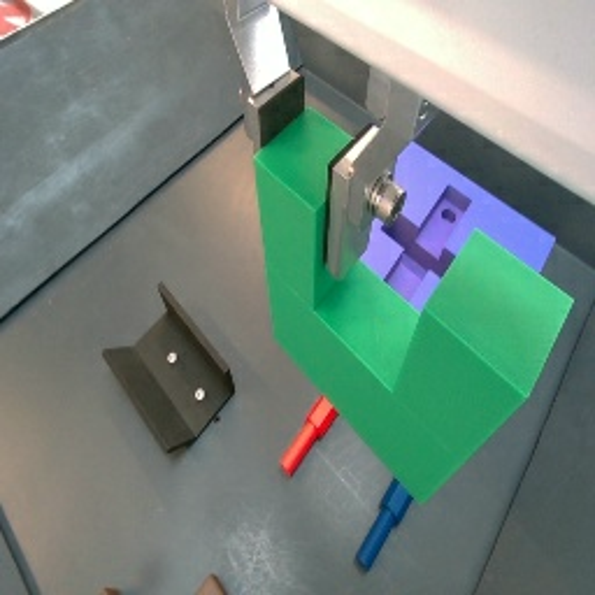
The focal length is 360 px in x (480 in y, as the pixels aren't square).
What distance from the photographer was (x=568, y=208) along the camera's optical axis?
0.473m

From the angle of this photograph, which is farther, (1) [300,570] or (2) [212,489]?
(2) [212,489]

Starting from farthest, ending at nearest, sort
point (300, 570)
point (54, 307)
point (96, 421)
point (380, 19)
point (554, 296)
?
point (54, 307) > point (96, 421) > point (300, 570) > point (554, 296) > point (380, 19)

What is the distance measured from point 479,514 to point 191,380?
32.4 cm

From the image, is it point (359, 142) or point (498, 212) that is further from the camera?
point (498, 212)

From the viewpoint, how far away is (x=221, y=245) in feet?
1.666

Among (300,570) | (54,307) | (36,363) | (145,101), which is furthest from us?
(145,101)

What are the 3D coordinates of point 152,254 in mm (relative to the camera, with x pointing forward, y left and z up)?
(503, 193, 45)

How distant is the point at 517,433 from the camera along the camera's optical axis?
1.295 ft

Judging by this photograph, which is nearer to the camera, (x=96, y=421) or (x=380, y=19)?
(x=380, y=19)

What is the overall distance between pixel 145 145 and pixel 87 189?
0.314 ft

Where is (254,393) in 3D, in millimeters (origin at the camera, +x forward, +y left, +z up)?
(417, 42, -83)

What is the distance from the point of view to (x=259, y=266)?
493 mm

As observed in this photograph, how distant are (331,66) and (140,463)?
1.798 ft

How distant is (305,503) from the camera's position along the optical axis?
1.209 feet

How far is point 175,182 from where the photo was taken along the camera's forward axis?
0.561m

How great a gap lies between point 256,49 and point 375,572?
13.92 inches

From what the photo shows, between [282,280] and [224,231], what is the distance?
14.78 inches

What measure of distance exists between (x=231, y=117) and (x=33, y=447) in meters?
0.450

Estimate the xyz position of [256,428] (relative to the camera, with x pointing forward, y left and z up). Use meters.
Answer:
(0.401, 0.038, -0.109)

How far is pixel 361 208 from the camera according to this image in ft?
0.370

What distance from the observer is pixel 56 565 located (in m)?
0.348

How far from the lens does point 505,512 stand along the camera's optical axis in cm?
36.2
